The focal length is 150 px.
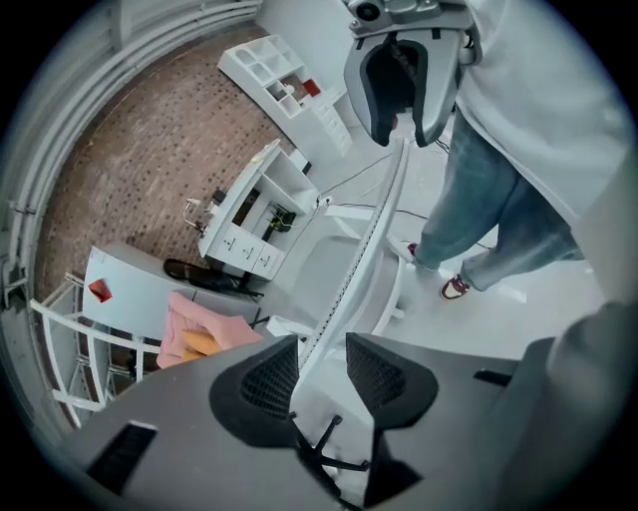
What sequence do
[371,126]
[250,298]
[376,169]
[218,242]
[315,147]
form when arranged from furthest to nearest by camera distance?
1. [315,147]
2. [250,298]
3. [376,169]
4. [218,242]
5. [371,126]

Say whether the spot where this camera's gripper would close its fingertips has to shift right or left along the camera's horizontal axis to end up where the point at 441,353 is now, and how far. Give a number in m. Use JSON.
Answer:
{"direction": "right", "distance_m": 0.055}

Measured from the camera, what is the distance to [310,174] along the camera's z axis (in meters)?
2.019

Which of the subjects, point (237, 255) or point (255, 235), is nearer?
point (237, 255)

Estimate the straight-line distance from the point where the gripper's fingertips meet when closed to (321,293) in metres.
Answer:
0.558

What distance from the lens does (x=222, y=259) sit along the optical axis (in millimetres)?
1123

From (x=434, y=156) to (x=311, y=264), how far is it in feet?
4.701

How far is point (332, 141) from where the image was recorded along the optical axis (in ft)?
5.124

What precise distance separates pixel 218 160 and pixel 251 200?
0.592m

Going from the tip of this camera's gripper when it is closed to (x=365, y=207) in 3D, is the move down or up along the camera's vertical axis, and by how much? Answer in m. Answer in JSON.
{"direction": "up", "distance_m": 0.480}

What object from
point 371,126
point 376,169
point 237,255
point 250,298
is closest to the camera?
point 371,126

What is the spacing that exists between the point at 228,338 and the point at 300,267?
848 mm

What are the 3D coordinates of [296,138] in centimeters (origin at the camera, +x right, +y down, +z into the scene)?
(-33.3, -158.0, 169.1)

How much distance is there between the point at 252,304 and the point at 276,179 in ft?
4.856

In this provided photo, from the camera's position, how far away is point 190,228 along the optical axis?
1.258m

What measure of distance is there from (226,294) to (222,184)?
3.852 feet

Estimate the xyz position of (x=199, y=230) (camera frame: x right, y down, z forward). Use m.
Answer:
(-1.148, -0.252, 1.186)

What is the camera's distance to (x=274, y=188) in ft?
4.461

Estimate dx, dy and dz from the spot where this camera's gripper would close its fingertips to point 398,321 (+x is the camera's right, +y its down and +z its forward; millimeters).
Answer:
(434, 323, 667)

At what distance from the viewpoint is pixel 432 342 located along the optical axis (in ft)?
2.078

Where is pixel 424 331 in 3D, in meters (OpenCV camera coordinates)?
(0.558, 0.409, 0.678)

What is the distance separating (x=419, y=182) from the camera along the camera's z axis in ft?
3.320

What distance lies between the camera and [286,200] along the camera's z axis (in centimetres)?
153.1

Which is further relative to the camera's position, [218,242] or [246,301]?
[246,301]

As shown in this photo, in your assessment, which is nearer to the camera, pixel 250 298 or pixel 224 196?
pixel 224 196

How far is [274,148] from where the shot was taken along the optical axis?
3.785 feet

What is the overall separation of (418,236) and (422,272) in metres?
0.250
